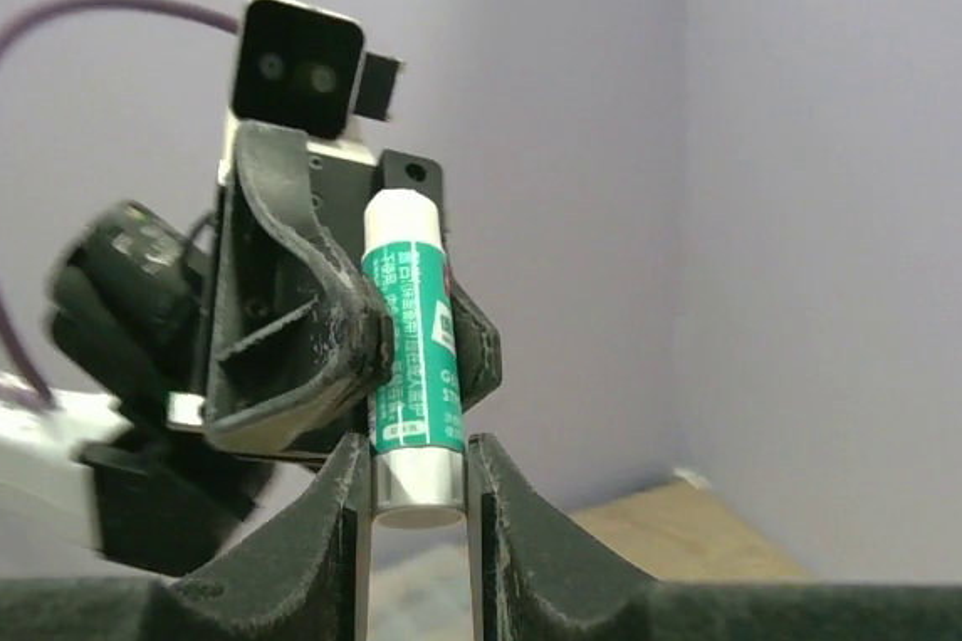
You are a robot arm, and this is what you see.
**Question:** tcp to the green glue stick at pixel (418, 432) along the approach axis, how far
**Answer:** 5 millimeters

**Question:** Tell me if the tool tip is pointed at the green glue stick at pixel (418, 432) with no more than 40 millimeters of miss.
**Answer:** yep

